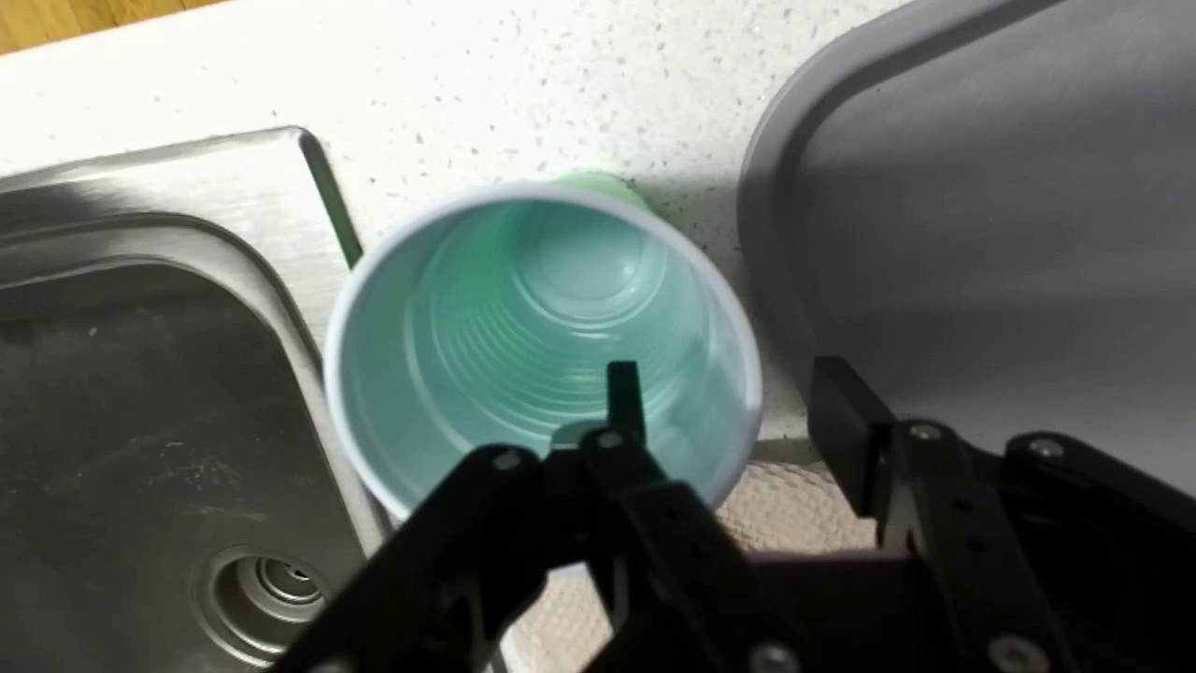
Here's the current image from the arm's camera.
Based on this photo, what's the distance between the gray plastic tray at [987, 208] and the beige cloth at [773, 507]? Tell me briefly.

Straight-line distance, the gray plastic tray at [987, 208] to the beige cloth at [773, 507]: 12.7 cm.

